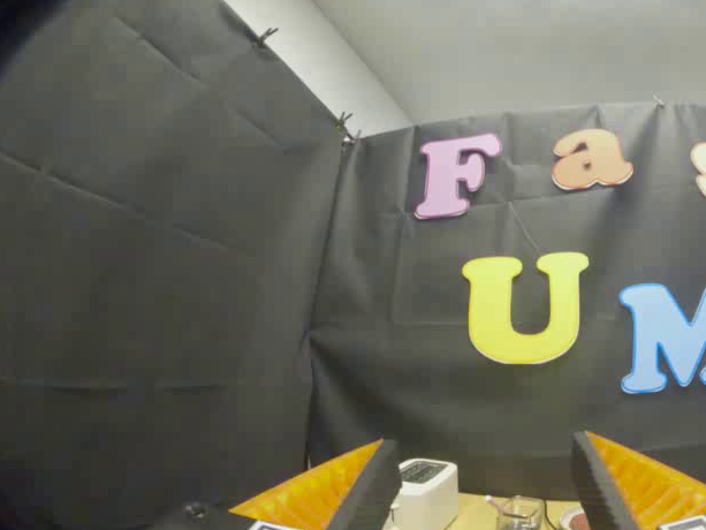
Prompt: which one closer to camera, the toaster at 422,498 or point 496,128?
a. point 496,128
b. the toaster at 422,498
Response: b

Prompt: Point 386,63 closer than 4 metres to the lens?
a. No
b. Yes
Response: b

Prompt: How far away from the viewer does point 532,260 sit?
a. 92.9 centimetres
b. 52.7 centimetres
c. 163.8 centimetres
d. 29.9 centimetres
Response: a

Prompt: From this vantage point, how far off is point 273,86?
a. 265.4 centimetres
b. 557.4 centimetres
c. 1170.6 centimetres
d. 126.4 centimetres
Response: d

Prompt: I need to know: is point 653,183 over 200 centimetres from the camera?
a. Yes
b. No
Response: b

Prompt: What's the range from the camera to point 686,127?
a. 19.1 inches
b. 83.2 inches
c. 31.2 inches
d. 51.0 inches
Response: c

